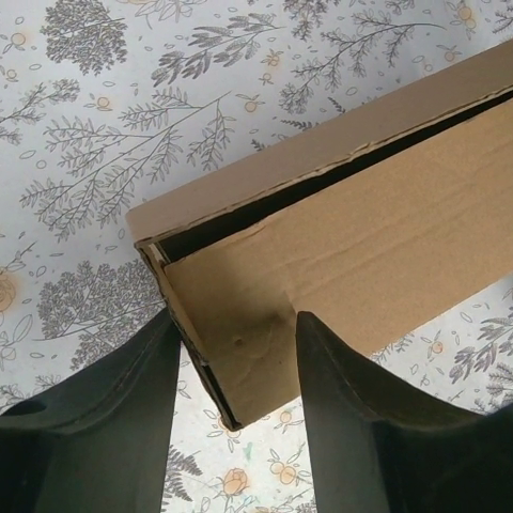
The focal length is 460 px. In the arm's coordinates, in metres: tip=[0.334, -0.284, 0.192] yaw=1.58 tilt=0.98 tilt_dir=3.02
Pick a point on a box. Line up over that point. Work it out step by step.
Box: at (331, 229)
Spot straight below the gripper: (238, 318)
Error right in the picture: about 0.032 m
Error up in the picture: about 0.031 m
Picture right, in the arm's axes = (cos(yaw), sin(yaw)) = (cos(1.58), sin(1.58)) = (-0.009, 1.000)
Picture up, in the arm's axes = (-sin(yaw), cos(yaw)) = (-1.000, -0.009)
Move = error right * picture right + error up * picture up = 0.032 * (-0.009, 1.000) + 0.031 * (-1.000, -0.009) = (-0.031, 0.032) m
New position = tip + move = (0.334, -0.284) + (-0.031, 0.032) = (0.303, -0.252) m
Distance to move = sqrt((-0.031)^2 + 0.032^2) = 0.045 m
Lined up before the move (within 0.02 m)? 0.045 >= 0.02, so no
